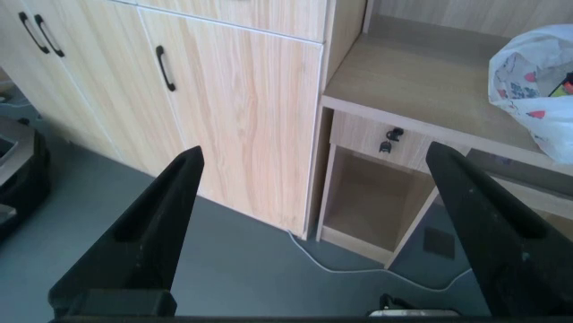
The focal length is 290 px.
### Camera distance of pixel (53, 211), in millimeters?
Looks like 1180 mm.

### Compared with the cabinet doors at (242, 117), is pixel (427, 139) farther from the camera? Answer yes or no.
no

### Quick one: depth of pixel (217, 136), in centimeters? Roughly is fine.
83 cm or so.

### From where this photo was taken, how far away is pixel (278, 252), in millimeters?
Pixel (278, 252) sits about 1062 mm away.

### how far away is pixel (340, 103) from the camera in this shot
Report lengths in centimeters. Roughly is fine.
It's about 59 cm away.

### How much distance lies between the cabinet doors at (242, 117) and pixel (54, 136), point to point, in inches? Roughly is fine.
About 49 in, straight-line.

